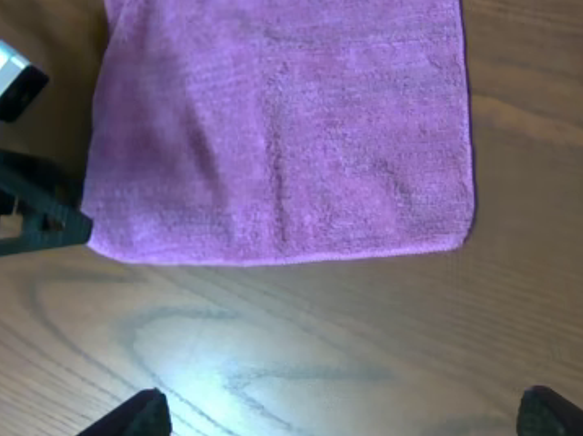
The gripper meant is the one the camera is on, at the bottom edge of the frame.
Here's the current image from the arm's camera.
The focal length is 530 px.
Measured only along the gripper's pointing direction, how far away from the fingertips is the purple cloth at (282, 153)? About 12 inches along the axis.
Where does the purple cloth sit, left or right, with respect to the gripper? My answer: left.
